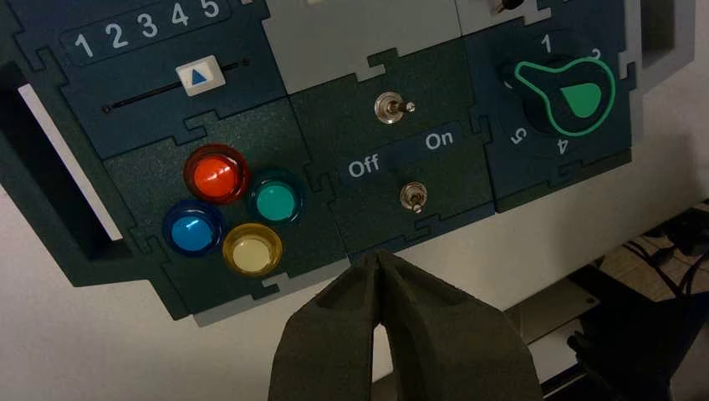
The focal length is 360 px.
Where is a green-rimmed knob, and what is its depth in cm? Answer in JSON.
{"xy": [568, 95], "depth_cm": 19.4}
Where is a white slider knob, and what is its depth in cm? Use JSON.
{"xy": [201, 75], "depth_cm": 16.4}
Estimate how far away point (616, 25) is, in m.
0.209
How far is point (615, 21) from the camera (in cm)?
20.8
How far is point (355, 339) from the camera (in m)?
0.074
